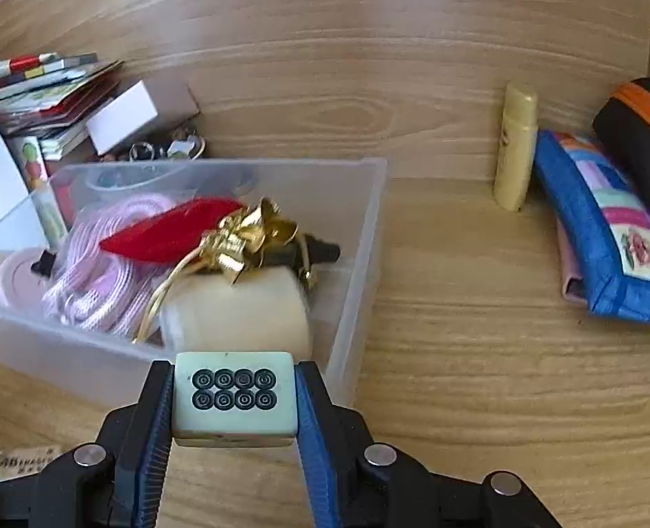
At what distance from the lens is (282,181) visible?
0.267m

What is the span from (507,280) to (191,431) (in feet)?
0.800

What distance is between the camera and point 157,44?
0.326 meters

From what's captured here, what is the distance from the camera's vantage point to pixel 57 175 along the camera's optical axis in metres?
0.287

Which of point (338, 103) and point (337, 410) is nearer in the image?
point (337, 410)

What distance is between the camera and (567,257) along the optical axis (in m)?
0.268

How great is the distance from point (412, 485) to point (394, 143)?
0.336m

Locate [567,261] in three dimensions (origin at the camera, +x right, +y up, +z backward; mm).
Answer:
(174, 2, -264)

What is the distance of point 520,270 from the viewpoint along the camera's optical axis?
0.933 ft

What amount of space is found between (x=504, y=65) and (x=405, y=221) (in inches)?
6.40

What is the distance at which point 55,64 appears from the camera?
0.288 metres

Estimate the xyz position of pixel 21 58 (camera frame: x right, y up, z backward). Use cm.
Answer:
(-28.5, 21.0, -29.9)

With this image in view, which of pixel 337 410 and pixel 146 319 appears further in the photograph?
pixel 146 319

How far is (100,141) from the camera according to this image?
12.23 inches

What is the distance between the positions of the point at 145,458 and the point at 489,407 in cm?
18.5

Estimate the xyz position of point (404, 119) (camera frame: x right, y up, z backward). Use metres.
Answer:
(0.074, 0.125, -0.354)

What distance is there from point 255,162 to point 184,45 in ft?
0.541

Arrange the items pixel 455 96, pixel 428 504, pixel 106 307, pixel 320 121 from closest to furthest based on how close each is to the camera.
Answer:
pixel 428 504 → pixel 106 307 → pixel 455 96 → pixel 320 121

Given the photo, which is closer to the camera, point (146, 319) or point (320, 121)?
point (146, 319)

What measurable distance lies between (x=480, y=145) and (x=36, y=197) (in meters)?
0.379

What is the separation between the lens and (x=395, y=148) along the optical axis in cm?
37.1

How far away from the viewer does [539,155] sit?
0.303m

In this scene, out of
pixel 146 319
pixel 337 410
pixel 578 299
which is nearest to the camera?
pixel 337 410
